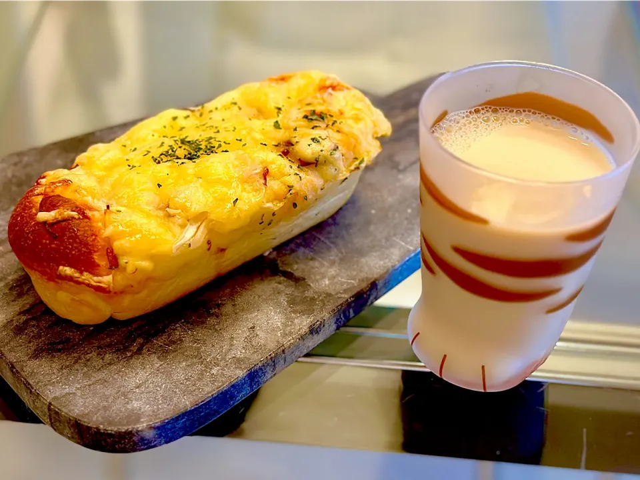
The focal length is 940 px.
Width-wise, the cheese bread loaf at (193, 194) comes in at 0.064 metres.
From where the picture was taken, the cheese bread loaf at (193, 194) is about 0.339 metres away.
